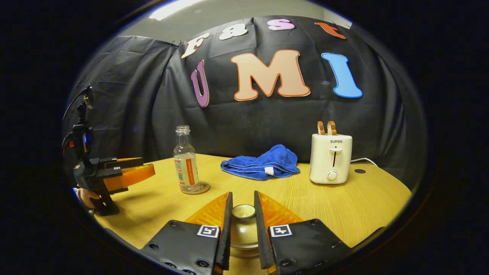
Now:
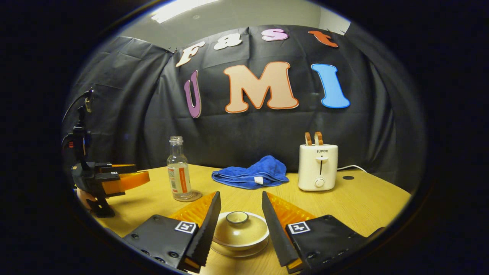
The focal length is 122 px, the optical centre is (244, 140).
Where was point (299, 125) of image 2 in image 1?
[311, 113]
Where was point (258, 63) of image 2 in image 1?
[266, 51]
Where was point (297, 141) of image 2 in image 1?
[309, 130]
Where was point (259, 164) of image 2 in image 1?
[270, 154]
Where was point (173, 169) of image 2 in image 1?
[179, 160]
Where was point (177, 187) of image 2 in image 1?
[184, 179]
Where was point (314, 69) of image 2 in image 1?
[325, 58]
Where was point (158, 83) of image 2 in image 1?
[164, 75]
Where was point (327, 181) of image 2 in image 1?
[340, 173]
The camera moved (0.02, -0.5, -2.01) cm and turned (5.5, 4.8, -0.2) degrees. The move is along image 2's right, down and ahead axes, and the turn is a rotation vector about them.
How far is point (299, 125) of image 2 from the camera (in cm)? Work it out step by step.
Match in image 1: (311, 113)
Lens distortion: too large to triangulate
Estimated depth ≈ 56.8 cm
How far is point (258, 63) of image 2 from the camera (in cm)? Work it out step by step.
Match in image 1: (266, 51)
Lens distortion: too large to triangulate
Estimated depth ≈ 59.8 cm
